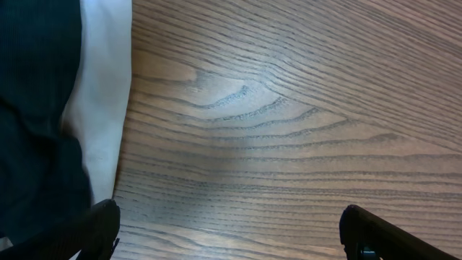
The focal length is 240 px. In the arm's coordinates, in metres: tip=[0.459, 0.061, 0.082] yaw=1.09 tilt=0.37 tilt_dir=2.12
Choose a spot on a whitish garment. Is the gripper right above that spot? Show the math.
Whitish garment: pixel (94, 115)
Spot straight below the gripper: (208, 158)
Offset right in the picture ≈ -0.071 m
Offset up in the picture ≈ 0.035 m
Picture right, in the arm's axes = (cos(yaw), sin(yaw)) = (cos(1.09), sin(1.09)) = (0.462, 0.887)
Picture up, in the arm's axes = (-sin(yaw), cos(yaw)) = (-0.887, 0.462)
Move = offset right · picture right + offset up · picture up = -0.071 · (0.462, 0.887) + 0.035 · (-0.887, 0.462) = (-0.064, -0.047) m
New position = tip + move = (0.459, 0.061) + (-0.064, -0.047) = (0.395, 0.014) m
Length of the move = √((-0.064)² + (-0.047)²) = 0.079 m
Lined up (within 0.02 m)? 0.079 ≥ 0.02, so no
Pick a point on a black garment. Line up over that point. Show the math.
Black garment: pixel (44, 180)
Spot straight below the gripper: (208, 158)
Offset right in the picture ≈ -0.097 m
Offset up in the picture ≈ -0.001 m
Picture right, in the arm's axes = (cos(yaw), sin(yaw)) = (cos(1.09), sin(1.09)) = (0.462, 0.887)
Picture up, in the arm's axes = (-sin(yaw), cos(yaw)) = (-0.887, 0.462)
Move = offset right · picture right + offset up · picture up = -0.097 · (0.462, 0.887) + (-0.001) · (-0.887, 0.462) = (-0.044, -0.087) m
New position = tip + move = (0.459, 0.061) + (-0.044, -0.087) = (0.415, -0.026) m
Length of the move = √((-0.044)² + (-0.087)²) = 0.097 m
Already lined up (within 0.02 m)? 0.097 ≥ 0.02, so no
